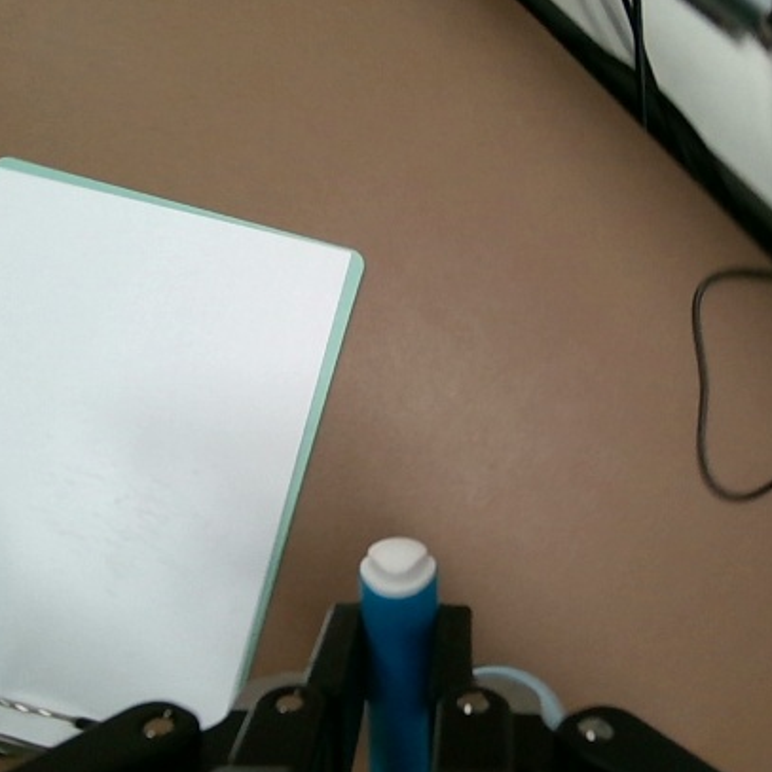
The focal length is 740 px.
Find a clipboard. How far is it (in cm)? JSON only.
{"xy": [65, 554], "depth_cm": 39.5}
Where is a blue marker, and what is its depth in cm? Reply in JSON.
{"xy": [399, 587], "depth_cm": 14.0}
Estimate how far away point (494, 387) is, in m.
0.418
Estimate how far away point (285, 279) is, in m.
0.419
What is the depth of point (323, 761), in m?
0.113
